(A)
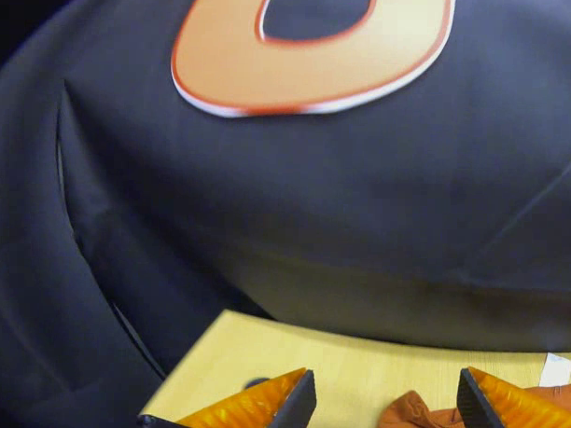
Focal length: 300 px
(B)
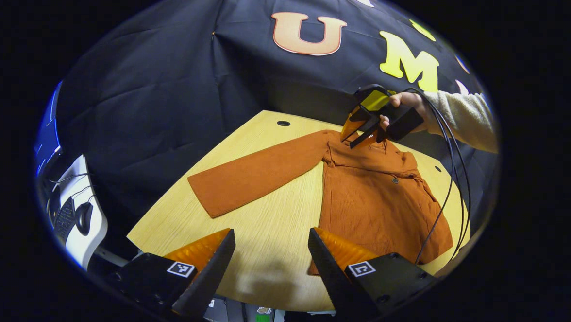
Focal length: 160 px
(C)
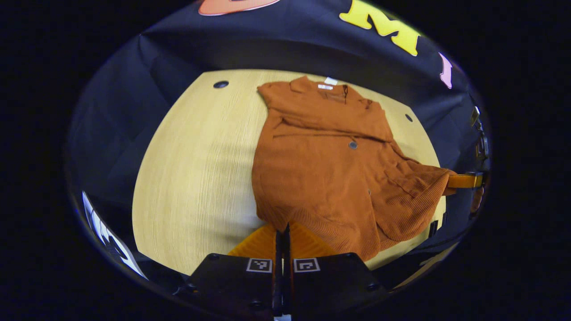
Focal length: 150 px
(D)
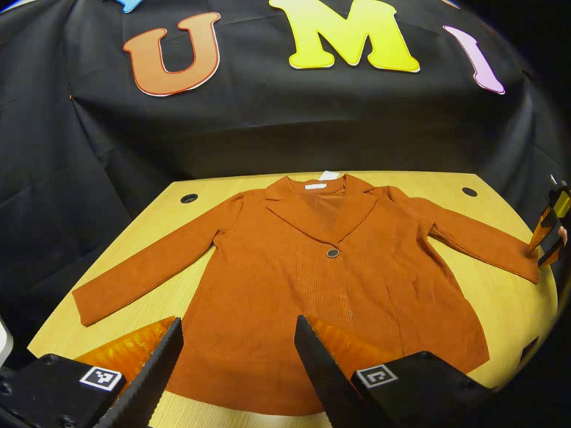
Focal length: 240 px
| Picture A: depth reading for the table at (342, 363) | 37 cm. |
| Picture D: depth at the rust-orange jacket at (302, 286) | 33 cm. |
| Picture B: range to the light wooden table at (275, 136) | 49 cm. |
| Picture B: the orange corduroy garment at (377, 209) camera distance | 27 cm. |
